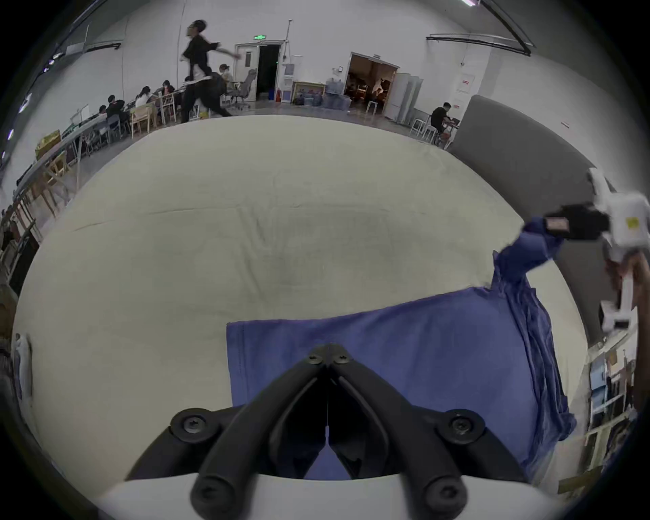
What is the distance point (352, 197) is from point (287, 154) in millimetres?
242

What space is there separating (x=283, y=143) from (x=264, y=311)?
1.739ft

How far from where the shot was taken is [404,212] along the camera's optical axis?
1.190 ft

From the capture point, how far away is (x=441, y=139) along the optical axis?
3861 mm

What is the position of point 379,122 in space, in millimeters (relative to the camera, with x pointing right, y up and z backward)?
(1516, 3864, -4355)

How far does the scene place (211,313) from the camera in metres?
0.179

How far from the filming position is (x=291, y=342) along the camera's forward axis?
17.4 cm

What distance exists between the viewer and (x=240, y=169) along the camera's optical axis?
378 millimetres

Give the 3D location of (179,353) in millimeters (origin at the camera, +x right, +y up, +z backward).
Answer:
(-147, -94, -144)

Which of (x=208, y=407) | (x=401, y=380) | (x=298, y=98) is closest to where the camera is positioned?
(x=208, y=407)

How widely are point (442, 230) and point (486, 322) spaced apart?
0.678 ft

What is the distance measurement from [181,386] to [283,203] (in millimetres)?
296

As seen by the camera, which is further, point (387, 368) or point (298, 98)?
point (298, 98)

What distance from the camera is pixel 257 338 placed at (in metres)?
0.172

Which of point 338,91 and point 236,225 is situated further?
point 338,91

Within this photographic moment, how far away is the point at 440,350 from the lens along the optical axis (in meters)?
0.190

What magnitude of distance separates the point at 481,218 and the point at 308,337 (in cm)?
58.6

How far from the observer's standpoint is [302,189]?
35.1 cm

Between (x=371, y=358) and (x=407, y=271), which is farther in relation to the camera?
(x=407, y=271)

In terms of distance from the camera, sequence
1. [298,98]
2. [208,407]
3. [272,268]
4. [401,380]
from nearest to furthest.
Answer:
[208,407]
[401,380]
[272,268]
[298,98]

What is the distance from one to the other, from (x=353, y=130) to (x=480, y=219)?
2.230 ft

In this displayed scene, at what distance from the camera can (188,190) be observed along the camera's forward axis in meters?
0.308

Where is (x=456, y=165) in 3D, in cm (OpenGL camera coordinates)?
(71.7, 52.5, -81.5)
